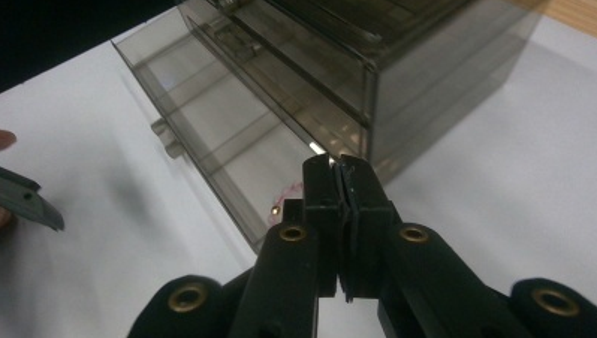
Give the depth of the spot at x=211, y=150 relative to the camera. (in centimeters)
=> Approximately 22.9 centimeters.
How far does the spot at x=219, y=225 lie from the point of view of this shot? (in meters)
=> The spot at x=219, y=225 sits about 0.201 meters away.
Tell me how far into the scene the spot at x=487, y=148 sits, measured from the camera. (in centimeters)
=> Approximately 19.9 centimeters.
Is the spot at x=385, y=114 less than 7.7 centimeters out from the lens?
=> No.
